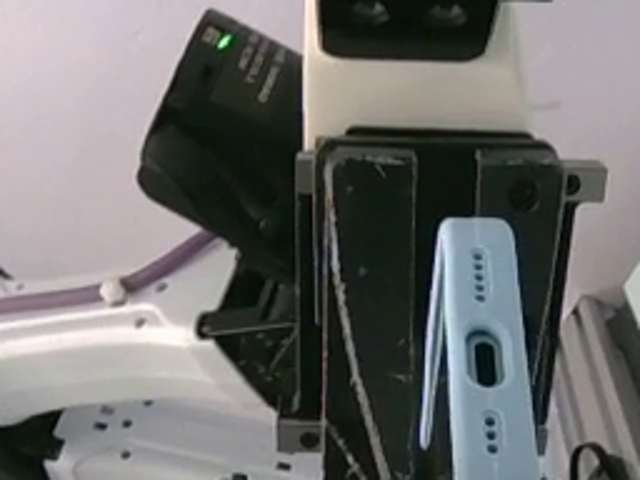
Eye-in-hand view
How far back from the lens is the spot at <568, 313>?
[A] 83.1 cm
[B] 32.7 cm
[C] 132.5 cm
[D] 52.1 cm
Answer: A
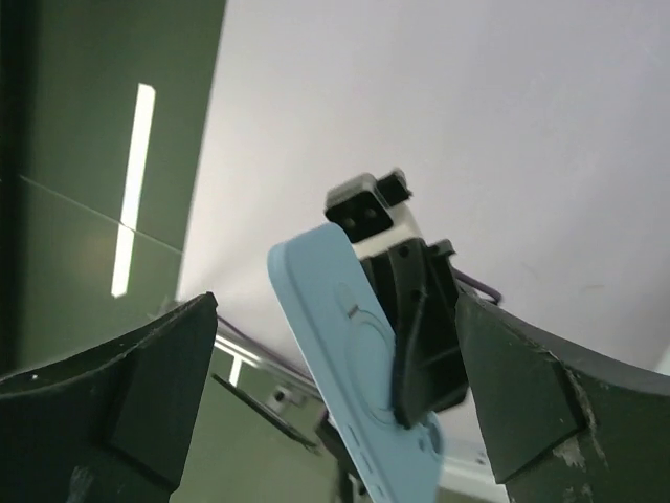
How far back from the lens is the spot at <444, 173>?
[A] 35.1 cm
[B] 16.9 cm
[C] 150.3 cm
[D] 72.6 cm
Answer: D
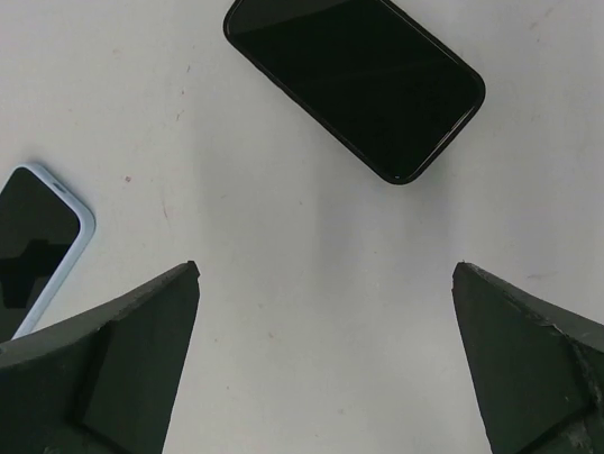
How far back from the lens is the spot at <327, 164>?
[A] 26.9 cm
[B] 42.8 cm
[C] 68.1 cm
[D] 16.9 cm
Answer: A
